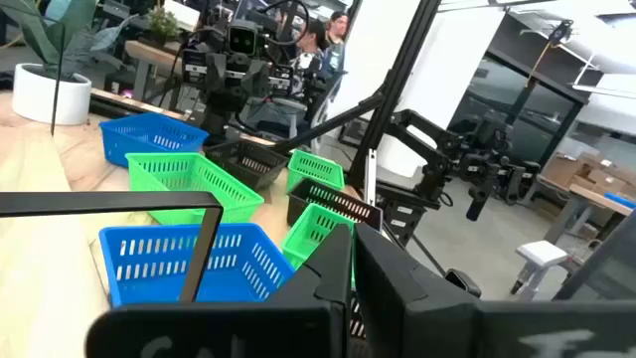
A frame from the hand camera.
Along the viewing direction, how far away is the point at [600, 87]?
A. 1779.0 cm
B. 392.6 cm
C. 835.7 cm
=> B
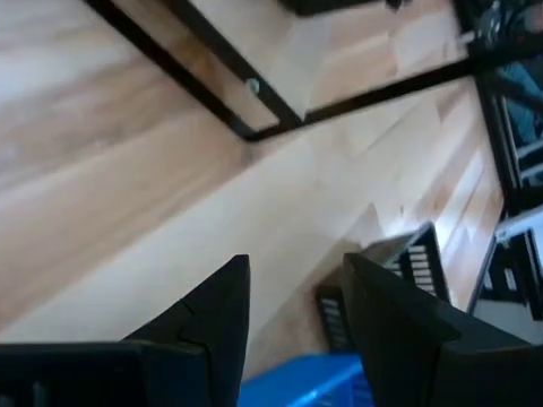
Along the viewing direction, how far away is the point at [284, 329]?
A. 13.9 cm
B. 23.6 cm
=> B
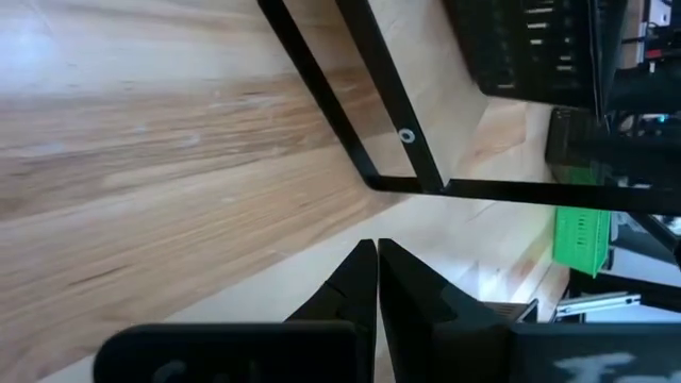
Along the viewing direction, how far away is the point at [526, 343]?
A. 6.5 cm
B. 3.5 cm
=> B
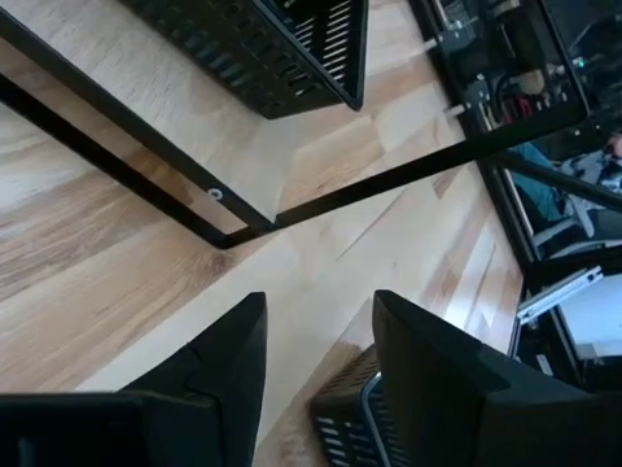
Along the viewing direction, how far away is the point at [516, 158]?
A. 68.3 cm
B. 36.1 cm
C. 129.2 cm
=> A
